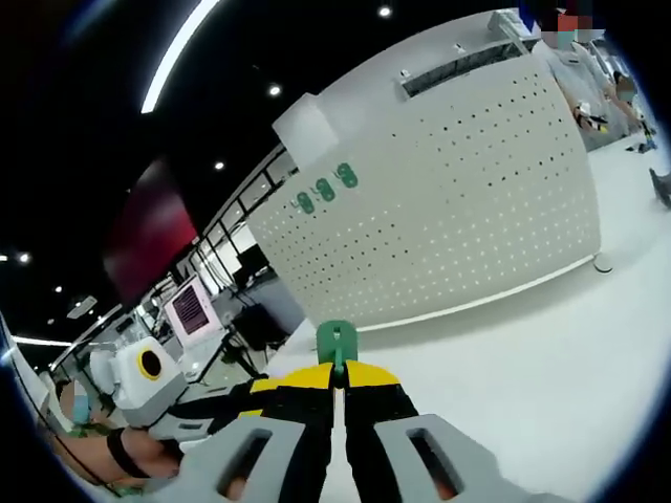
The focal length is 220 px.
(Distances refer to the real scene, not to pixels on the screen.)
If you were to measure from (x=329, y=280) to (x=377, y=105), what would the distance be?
265.5 cm

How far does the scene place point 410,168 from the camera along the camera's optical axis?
1.012ft

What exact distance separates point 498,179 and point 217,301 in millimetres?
5434

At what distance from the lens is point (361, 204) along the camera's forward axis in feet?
1.218

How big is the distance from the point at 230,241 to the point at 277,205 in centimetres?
530.4

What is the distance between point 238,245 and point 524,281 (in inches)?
218.95

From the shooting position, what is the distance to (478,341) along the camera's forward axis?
283 mm

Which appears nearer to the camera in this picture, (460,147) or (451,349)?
(460,147)

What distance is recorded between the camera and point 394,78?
152.6cm

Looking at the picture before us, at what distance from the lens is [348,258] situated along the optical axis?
433mm

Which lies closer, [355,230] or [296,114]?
[355,230]

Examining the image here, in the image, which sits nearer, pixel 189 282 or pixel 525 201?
pixel 525 201

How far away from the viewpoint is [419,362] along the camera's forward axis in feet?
1.062

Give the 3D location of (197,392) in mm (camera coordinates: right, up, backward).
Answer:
(-136, -128, -152)

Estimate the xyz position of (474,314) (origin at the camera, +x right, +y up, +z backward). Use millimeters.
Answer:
(246, -101, -340)

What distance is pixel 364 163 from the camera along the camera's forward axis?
1.102 feet

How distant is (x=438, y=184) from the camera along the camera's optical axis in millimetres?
302

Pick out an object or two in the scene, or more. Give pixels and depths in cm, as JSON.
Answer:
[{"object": "white perforated mounting plate", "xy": [461, 198], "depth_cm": 29.5}, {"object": "green hook assembly", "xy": [337, 343], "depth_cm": 12.7}]
